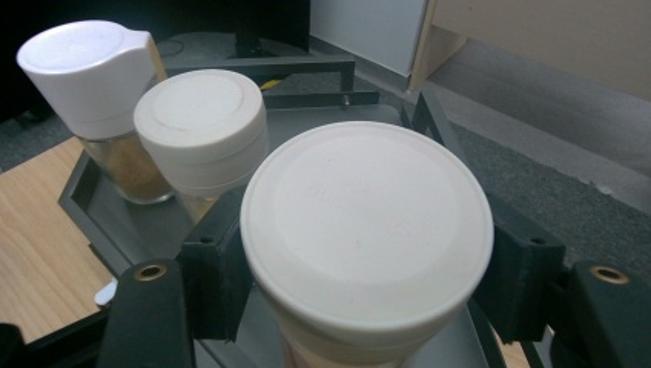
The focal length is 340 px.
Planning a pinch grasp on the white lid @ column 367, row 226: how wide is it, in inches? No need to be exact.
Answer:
About 2 inches, judging by the image.
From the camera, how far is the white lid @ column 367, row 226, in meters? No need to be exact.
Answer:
Roughly 0.07 meters from the viewpoint.
